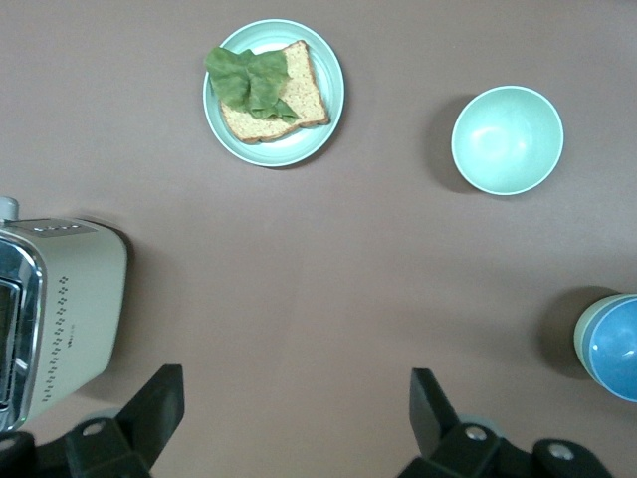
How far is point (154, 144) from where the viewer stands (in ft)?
1.911

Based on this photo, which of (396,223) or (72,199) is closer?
(396,223)

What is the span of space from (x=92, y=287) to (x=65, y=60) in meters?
0.353

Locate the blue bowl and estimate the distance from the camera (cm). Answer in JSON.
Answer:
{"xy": [609, 345], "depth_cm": 51.5}

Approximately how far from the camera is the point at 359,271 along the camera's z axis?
1.871 feet

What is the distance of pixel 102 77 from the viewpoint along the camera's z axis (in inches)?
22.81

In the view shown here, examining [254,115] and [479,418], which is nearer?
[254,115]

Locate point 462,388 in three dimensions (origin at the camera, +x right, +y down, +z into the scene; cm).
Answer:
(21.0, 21.7, 57.2)

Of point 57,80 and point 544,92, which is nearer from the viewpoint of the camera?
point 544,92

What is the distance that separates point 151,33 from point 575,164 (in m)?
0.634

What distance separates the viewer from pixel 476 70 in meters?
0.524

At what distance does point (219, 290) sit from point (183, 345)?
0.361ft

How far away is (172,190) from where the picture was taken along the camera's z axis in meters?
0.588

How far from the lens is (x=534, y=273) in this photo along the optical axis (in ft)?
1.786

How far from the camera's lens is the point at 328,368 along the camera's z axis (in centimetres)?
59.0

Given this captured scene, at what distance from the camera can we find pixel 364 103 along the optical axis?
1.785ft

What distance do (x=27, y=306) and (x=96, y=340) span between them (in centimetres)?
13.5

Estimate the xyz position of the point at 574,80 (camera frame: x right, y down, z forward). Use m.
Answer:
(0.339, -0.219, 0.513)
